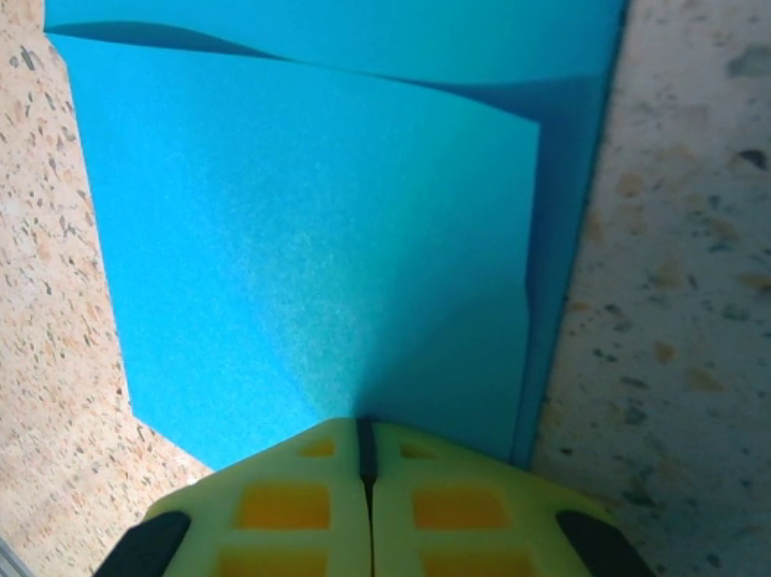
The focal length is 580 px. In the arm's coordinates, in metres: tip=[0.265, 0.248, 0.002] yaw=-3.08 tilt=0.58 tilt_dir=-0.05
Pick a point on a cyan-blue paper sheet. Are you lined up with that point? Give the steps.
Cyan-blue paper sheet: pixel (338, 80)
Going straight down, the gripper lands at: (374, 448)
Offset right in the picture ≈ -0.003 m
Offset up in the picture ≈ 0.058 m
Picture right, in the arm's axes = (cos(yaw), sin(yaw)) = (cos(-3.08), sin(-3.08)) = (-0.998, -0.062)
Picture up, in the arm's axes = (-sin(yaw), cos(yaw)) = (0.062, -0.998)
Move = offset right × picture right + offset up × picture up = -0.003 × (-0.998, -0.062) + 0.058 × (0.062, -0.998) = (0.007, -0.058) m
Goal = tip + move = (0.265, 0.248) + (0.007, -0.058) = (0.272, 0.190) m
Distance to move = √(0.007² + (-0.058)²) = 0.058 m
Lined up (within 0.02 m)? 0.058 ≥ 0.02, so no
